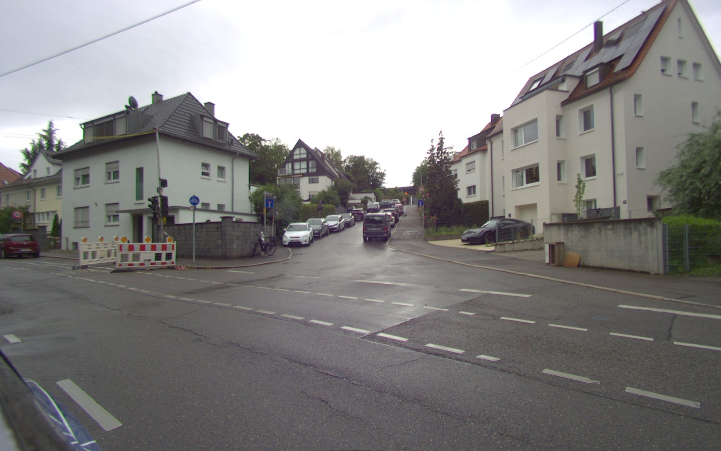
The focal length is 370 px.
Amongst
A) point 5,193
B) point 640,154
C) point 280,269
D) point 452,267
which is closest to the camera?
point 452,267

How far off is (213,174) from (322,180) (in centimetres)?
4082

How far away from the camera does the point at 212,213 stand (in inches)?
941

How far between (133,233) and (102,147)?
21.7 ft

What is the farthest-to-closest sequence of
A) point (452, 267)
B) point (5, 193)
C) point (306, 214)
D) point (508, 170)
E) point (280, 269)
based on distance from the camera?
point (5, 193) → point (306, 214) → point (508, 170) → point (280, 269) → point (452, 267)

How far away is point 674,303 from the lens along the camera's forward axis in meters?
6.58

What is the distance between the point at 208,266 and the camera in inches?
610

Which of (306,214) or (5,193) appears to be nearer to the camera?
(306,214)

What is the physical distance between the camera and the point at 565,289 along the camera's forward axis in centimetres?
813

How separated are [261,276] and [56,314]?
6049 millimetres

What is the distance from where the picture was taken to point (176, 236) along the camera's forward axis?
19591 mm

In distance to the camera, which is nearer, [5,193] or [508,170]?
[508,170]

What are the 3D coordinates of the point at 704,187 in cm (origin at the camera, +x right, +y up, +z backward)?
(1124, 115, -1205)

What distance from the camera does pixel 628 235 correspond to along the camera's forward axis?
11.0 meters

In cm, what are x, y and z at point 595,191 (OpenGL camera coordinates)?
(1486, 195, -2317)

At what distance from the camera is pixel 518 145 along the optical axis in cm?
2875

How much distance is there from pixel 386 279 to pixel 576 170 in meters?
19.9

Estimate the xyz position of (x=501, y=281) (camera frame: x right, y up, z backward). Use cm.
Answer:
(375, -142, -961)

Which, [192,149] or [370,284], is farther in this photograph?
[192,149]

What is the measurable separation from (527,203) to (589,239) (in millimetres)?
15206

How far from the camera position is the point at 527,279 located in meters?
9.85

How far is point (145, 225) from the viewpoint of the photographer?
23404 mm

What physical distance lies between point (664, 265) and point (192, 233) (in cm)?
1856
